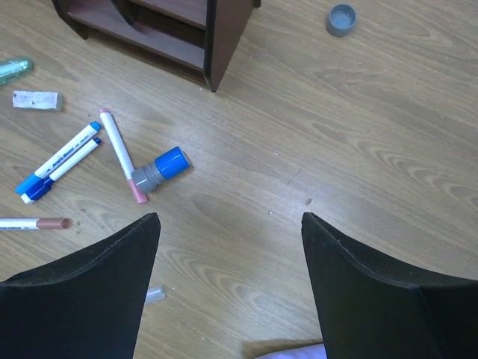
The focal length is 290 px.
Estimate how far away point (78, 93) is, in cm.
36.0
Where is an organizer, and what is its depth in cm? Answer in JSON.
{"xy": [202, 22], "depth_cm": 27.2}
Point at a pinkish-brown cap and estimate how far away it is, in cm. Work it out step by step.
Location: (43, 224)
Endpoints: (36, 224), (67, 224)
Apparent size = 67 − 36 = 31 px
Actual size ≈ 3.4 cm
Depth = focal length × actual size / apparent size = 290 × 3.4 / 31 = 31.8 cm
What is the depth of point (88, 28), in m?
0.365
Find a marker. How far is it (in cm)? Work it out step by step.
Location: (65, 152)
Endpoints: (18, 193), (99, 123)
Apparent size = √((99 − 18)² + (193 − 123)²) = 107 px
Actual size ≈ 12.4 cm
Depth = focal length × actual size / apparent size = 290 × 12.4 / 107 = 33.6 cm
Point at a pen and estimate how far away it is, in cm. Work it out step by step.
Location: (40, 188)
Endpoints: (24, 201), (99, 139)
Apparent size = √((99 − 24)² + (201 − 139)²) = 97 px
Actual size ≈ 11.1 cm
Depth = focal length × actual size / apparent size = 290 × 11.1 / 97 = 33.2 cm
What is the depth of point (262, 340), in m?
0.328
